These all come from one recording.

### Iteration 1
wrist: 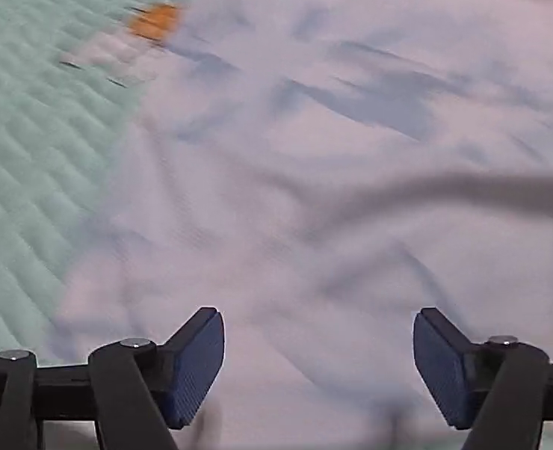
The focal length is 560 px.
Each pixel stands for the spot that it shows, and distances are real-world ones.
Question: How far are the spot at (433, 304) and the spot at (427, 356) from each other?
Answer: Roughly 0.084m.

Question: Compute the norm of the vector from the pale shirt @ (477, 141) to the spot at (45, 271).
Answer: ~0.216m

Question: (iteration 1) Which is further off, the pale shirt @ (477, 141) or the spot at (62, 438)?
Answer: The pale shirt @ (477, 141) is deeper.

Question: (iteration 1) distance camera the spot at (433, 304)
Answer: I'd say 0.210m.


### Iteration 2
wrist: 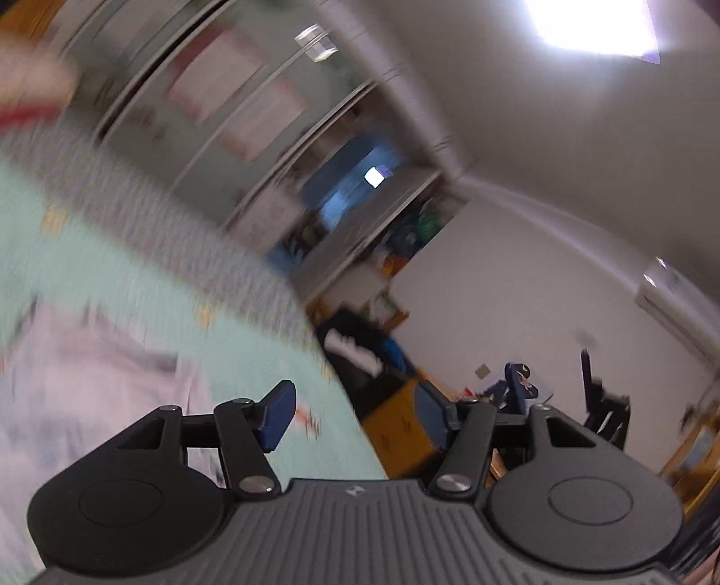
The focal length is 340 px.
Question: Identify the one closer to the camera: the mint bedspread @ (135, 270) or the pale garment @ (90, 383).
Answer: The pale garment, by the look of it.

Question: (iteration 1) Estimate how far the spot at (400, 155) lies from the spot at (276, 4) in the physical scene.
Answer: Around 0.172m, point to point.


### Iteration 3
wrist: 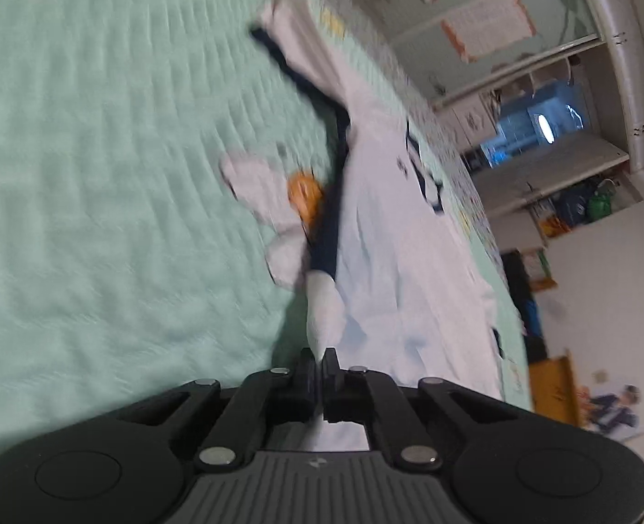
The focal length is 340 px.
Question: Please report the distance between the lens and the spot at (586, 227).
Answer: Approximately 2.315m.

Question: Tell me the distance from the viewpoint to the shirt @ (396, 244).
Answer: Somewhere near 0.324m.


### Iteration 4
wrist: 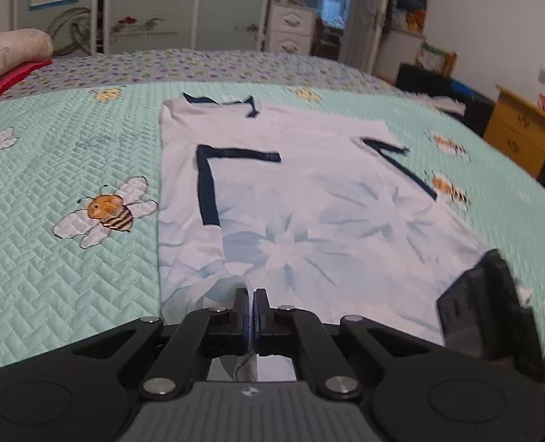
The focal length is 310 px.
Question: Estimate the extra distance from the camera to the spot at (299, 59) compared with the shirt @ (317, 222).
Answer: The spot at (299, 59) is 1.054m farther back.

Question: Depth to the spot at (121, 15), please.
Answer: Close to 1.727m.

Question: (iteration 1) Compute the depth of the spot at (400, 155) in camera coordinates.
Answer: About 0.263m from the camera.

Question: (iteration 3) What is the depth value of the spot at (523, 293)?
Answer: Depth: 2.040m.

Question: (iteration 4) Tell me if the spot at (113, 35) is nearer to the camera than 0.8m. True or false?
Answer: False

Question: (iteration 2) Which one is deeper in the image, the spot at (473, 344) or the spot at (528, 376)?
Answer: The more distant is the spot at (473, 344).

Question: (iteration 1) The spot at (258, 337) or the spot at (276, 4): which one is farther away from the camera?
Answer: The farther one is the spot at (276, 4).

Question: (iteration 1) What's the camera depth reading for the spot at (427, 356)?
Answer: About 0.129m from the camera.

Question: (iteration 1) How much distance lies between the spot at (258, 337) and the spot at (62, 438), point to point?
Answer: Somewhere around 0.083m.

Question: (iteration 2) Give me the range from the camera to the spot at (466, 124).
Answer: It's about 2.623m away.

